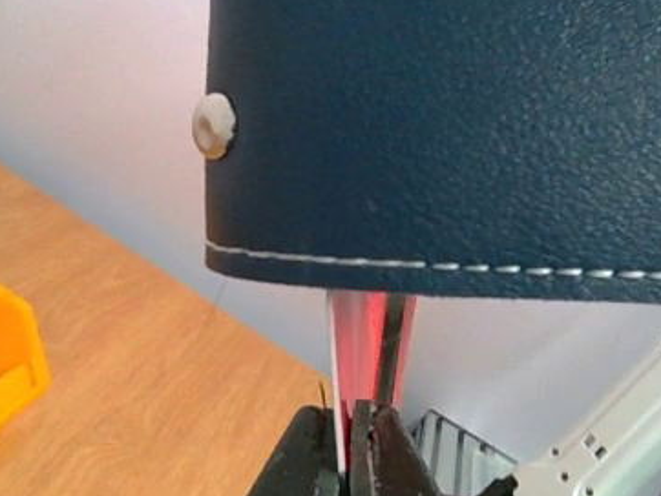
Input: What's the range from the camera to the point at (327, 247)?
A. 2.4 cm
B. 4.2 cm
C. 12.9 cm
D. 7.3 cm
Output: D
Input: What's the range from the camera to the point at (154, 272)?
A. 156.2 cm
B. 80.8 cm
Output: B
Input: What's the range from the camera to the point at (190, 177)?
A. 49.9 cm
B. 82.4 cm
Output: B
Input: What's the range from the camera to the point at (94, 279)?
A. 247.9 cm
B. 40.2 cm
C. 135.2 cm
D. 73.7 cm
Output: D
